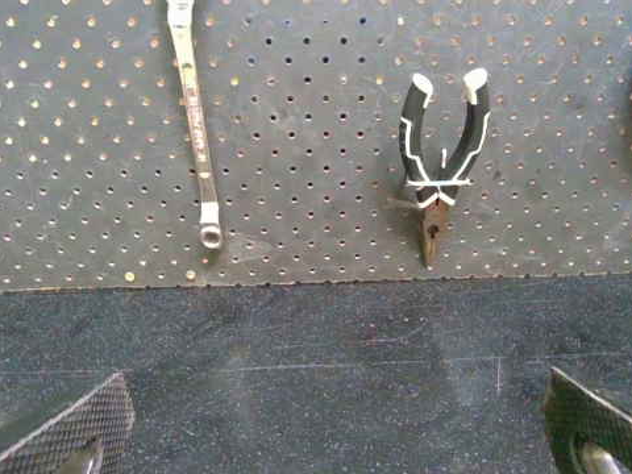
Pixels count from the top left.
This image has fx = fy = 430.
Give me the range from the camera to the surface at 249,232. Looks like 0.357m.
Out of the surface at 232,371 and the surface at 277,245, which one is the farther away? The surface at 277,245 is more distant.
What is the depth value of the surface at 178,415? Somewhere near 0.267m.
Please tell me the depth of the surface at 502,241 as seen from the camera. 0.364m.
Looking at this photo, what's the depth of the surface at 253,242? It's about 0.361m away.
Let me know the depth of the surface at 152,225. Approximately 0.352m.
how far apart the surface at 253,242 and the surface at 277,245 They're about 0.020m apart.
